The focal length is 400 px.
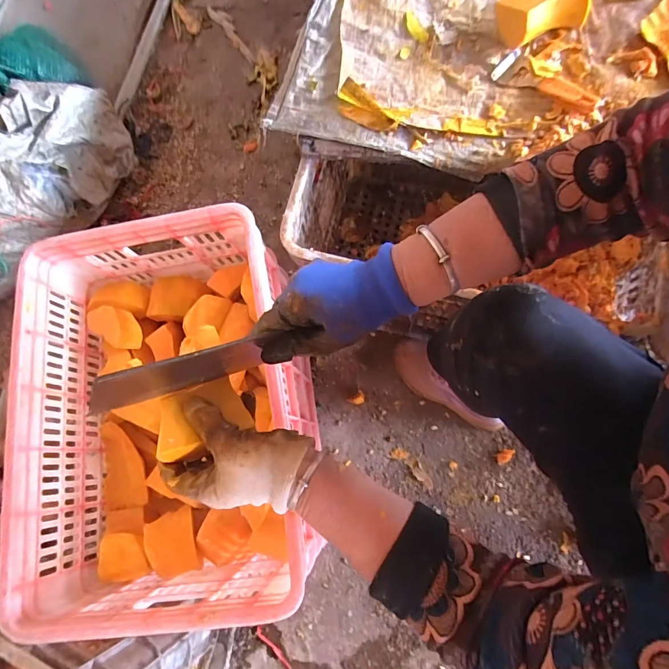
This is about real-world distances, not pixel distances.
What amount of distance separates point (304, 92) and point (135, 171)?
623mm

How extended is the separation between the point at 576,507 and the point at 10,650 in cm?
62.7

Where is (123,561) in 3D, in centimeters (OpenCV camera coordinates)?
(-29.4, 31.8, 54.8)

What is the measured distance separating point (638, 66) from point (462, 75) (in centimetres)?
22.9

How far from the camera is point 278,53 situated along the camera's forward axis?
3.507 feet

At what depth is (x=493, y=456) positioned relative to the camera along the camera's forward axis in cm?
75.0

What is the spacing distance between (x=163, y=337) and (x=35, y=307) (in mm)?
174

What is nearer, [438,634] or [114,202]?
[438,634]

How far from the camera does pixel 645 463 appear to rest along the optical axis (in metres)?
0.277

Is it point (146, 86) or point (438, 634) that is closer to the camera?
point (438, 634)

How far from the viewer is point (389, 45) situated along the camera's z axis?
62.4 centimetres

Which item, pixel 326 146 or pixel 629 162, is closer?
pixel 629 162

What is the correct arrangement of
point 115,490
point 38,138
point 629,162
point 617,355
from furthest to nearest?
1. point 38,138
2. point 115,490
3. point 617,355
4. point 629,162

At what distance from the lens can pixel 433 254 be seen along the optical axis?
12.58 inches

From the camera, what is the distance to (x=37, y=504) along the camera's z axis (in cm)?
50.9

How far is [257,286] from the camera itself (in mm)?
533

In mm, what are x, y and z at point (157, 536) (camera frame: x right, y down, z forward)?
(-253, 290, 561)

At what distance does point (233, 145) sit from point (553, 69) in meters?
0.718

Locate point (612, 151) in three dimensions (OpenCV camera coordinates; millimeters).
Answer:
(183, -119, 263)

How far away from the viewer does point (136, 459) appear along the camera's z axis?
2.046ft

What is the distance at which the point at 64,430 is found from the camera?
58.0 cm

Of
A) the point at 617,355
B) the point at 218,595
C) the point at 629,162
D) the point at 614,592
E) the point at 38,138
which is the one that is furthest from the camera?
the point at 38,138

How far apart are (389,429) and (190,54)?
111.9cm
